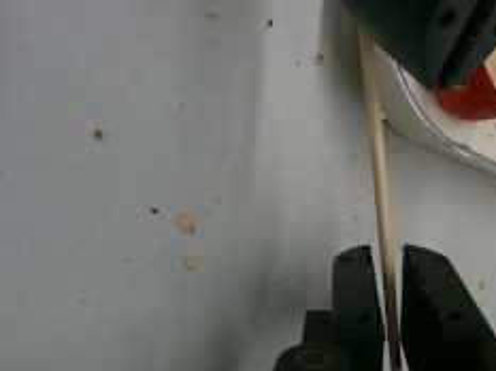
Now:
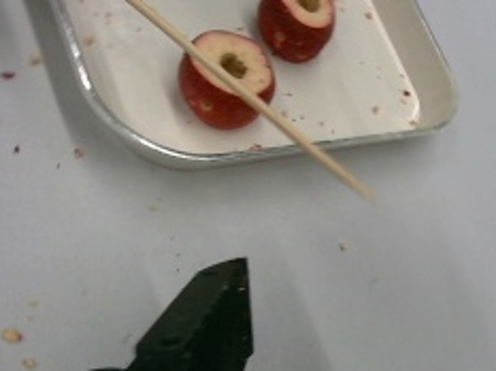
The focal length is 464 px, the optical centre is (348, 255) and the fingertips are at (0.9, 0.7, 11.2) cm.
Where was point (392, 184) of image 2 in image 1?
out of view
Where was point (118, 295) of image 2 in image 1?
[292, 232]
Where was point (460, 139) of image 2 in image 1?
out of view
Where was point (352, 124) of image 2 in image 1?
out of view
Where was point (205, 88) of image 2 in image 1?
[478, 69]
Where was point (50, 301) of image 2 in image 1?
[232, 205]
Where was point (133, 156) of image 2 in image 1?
[358, 90]
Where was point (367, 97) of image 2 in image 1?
out of view
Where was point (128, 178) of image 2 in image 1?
[348, 112]
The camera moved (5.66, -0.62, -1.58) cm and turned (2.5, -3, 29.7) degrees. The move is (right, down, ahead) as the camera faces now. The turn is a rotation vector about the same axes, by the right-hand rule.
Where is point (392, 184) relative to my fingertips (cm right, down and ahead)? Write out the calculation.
Same point in image 1: out of view, so can't triangulate
Depth ≈ 19.5 cm
Right of the camera = (x − centre x) × depth / focal length = (392 − 348) × 19.5 / 464 = 1.8 cm
Down from the camera = (y − centre y) × depth / focal length = (184 − 255) × 19.5 / 464 = -3.0 cm
From the fingertips = (right, down, depth) − fingertips = (1.8, -3.0, 19.5) − (0.9, 0.7, 11.2) = (0.9, -3.7, 8.3) cm
Between the fingers? no
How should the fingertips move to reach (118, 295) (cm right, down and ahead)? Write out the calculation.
Same point in image 1: (292, 232)
Lens distortion: small
With the camera's turn undone = (292, 232) rotated by (-2.5, 3, -29.7) degrees = (317, 276)
Shift in x = 317 − 118 = 199 px
Pixels from centre = 317 − 348 = -31 px
Depth = (focal length × move right − pixels from centre × move ahead) / shift = (464 × 5.66 − (-31) × (-1.58)) / 199 = (2626.24 − 48.98) / 199 = 2577.26 / 199 = 13.0 cm
Right of the camera = (x − centre x) × depth / focal length = (118 − 348) × 13.0 / 464 = -6.4 cm
Down from the camera = (y − centre y) × depth / focal length = (295 − 255) × 13.0 / 464 = 1.1 cm
From the fingertips = (right, down, depth) − fingertips = (-6.4, 1.1, 13.0) − (0.9, 0.7, 11.2) = (-7.3, 0.4, 1.8) cm
Between the fingers? no
